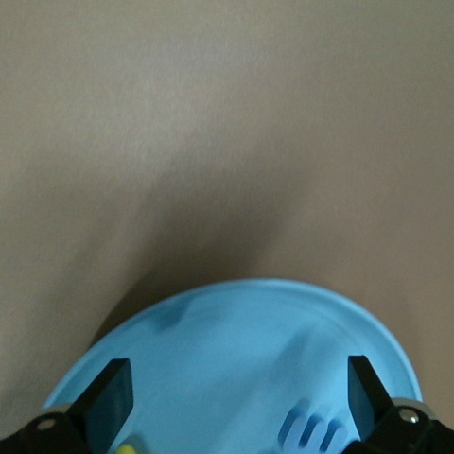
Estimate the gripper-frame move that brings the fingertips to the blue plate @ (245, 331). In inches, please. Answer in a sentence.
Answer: The displacement from the fingertips to the blue plate @ (245, 331) in the end-effector frame is 0.0 inches to the right, 0.2 inches up and 0.9 inches forward.
